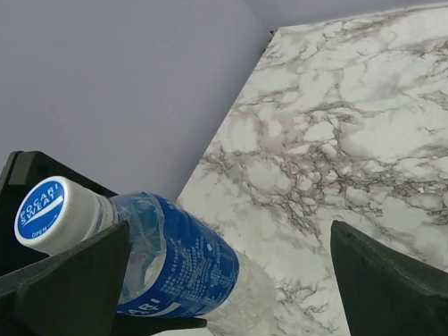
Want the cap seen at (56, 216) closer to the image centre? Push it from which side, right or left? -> left
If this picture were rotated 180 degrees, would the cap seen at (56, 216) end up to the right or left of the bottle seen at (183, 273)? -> right
